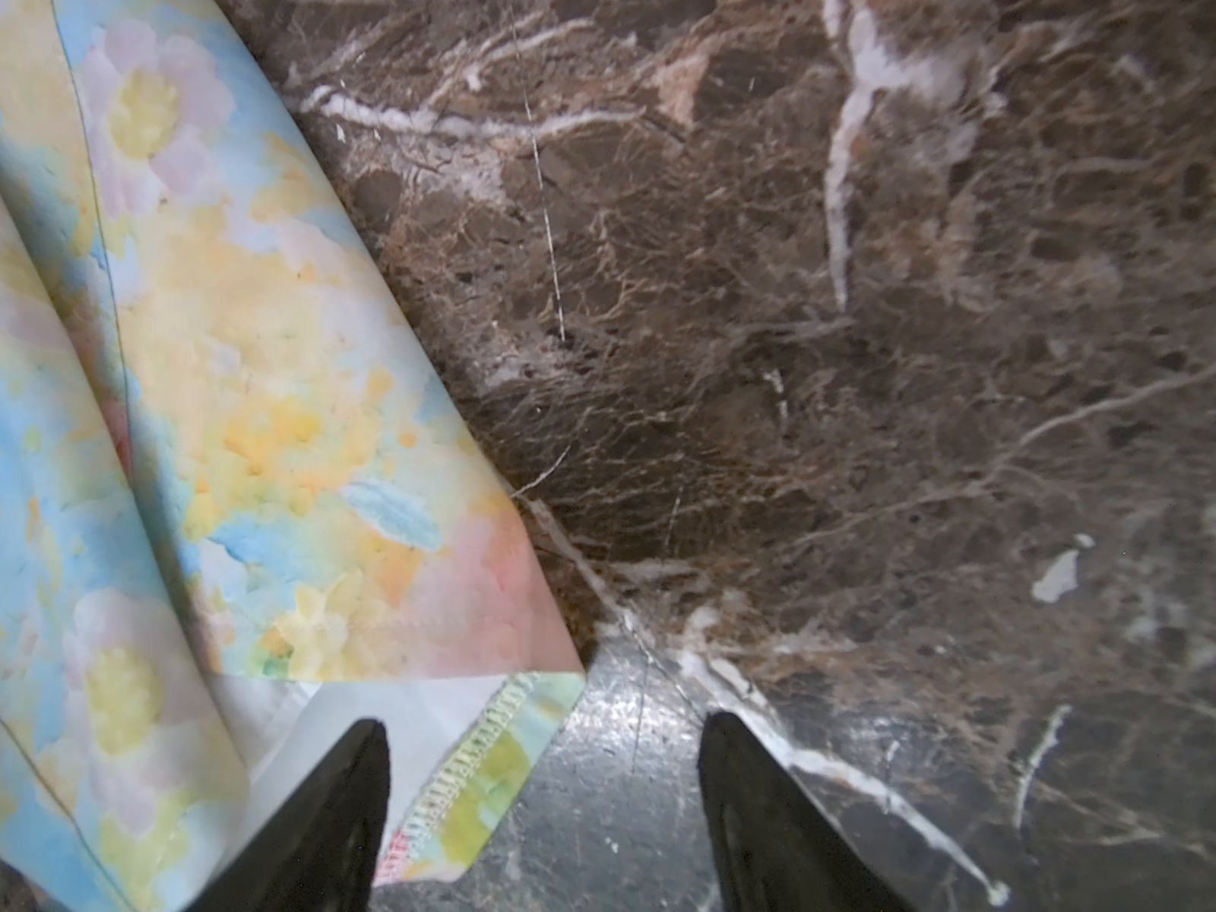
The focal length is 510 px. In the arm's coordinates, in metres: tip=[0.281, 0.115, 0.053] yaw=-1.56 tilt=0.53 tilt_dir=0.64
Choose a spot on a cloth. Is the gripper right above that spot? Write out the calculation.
Cloth: at (175, 543)
Spot straight below the gripper: (594, 648)
Offset right in the image ~ -0.110 m
Offset up in the image ~ 0.026 m
Image right, in the arm's axes = (cos(yaw), sin(yaw)) = (cos(-1.56), sin(-1.56)) = (0.011, -1.000)
Image up, in the arm's axes = (-sin(yaw), cos(yaw)) = (1.000, 0.011)
Move = offset right * image right + offset up * image up = -0.110 * (0.011, -1.000) + 0.026 * (1.000, 0.011) = (0.025, 0.110) m
New position = tip + move = (0.281, 0.115) + (0.025, 0.110) = (0.306, 0.225) m
Length of the move = sqrt(0.025**2 + 0.110**2) = 0.113 m
Lined up (within 0.02 m)? 0.113 >= 0.02, so no
